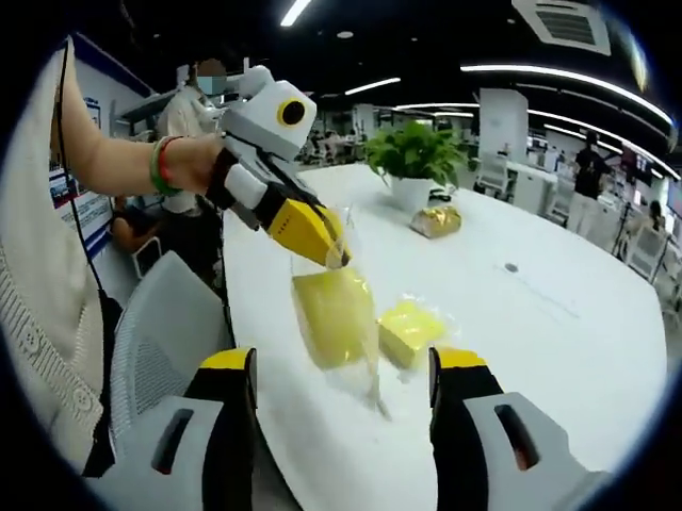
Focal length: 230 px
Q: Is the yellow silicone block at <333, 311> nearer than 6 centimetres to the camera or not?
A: no
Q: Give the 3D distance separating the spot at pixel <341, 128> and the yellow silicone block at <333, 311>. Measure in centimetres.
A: 594.2
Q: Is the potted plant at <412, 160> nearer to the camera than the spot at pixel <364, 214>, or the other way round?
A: potted plant at <412, 160>
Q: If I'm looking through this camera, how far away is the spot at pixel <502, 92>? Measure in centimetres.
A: 308.6
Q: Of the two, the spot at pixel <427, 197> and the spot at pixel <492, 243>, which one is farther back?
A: spot at pixel <427, 197>
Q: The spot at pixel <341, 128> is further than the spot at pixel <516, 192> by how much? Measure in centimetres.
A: 288.1
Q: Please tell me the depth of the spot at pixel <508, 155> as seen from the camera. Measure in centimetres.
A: 360.7
